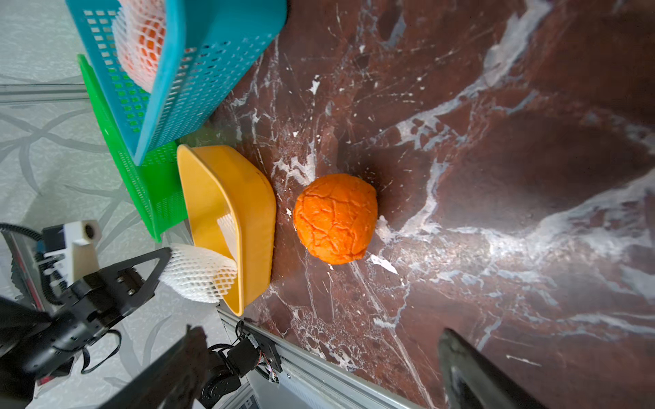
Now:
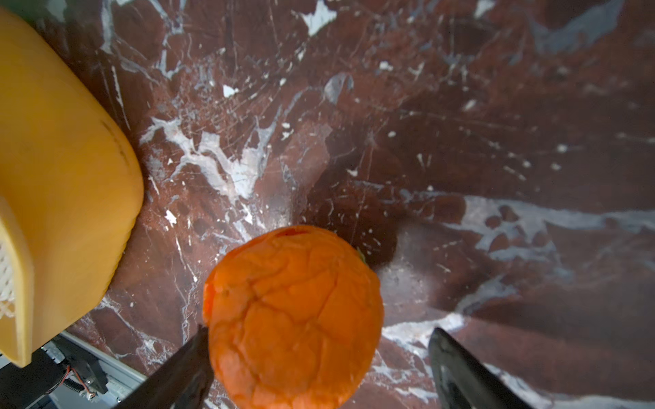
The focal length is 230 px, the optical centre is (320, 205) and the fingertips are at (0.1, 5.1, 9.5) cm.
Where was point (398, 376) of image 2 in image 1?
[426, 267]
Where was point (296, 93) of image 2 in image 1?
[317, 120]
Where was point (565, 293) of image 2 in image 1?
[472, 149]
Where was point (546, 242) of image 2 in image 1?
[443, 126]
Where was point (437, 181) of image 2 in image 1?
[381, 125]
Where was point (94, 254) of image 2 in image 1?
[260, 236]
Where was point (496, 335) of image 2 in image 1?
[457, 200]
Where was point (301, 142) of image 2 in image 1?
[325, 140]
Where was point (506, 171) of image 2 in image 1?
[405, 102]
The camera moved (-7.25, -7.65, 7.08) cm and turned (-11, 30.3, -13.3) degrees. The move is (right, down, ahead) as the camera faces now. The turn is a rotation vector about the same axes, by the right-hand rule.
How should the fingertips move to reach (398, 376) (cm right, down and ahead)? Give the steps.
Match in image 1: (426, 267)
Lens distortion: small
Corrected for the turn = (426, 267) rotated by (11, -30.3, 13.3) degrees = (287, 225)
Parallax in y = 225 - 376 = -151 px
Pixels from centre = 225 - 205 = 20 px
Depth = (focal length * move down - pixels from centre * move ahead) / parallax = (230 * (-7.65) - 20 * 7.08) / (-151) = (-1759.5 - 141.6) / (-151) = -1901.1 / (-151) = 12.6 cm
Right of the camera ~ 4.3 cm
Down from the camera ~ 8.8 cm
From the fingertips = (right, down, depth) - fingertips = (4.3, 8.8, 12.6) - (0.1, 5.1, 9.5) = (4.2, 3.7, 3.1) cm
If I closed now, would that point be between the fingertips? no
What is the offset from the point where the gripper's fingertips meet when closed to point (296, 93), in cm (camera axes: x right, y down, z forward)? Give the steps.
Match in image 1: (317, 120)
Lens distortion: small
Corrected for the turn = (317, 120) rotated by (11, -30.3, 13.3) degrees = (208, 33)
Parallax in x = 208 - 296 = -88 px
Pixels from centre = 208 - 320 = -112 px
Depth = (focal length * move right - pixels from centre * move ahead) / parallax = (230 * (-7.25) - (-112) * 7.08) / (-88) = (-1667.5 - (-792.96)) / (-88) = -874.54 / (-88) = 9.9 cm
Right of the camera ~ -1.0 cm
Down from the camera ~ -4.5 cm
From the fingertips = (right, down, depth) - fingertips = (-1.0, -4.5, 9.9) - (0.1, 5.1, 9.5) = (-1.1, -9.6, 0.4) cm
If I closed now, would that point be between the fingertips? no
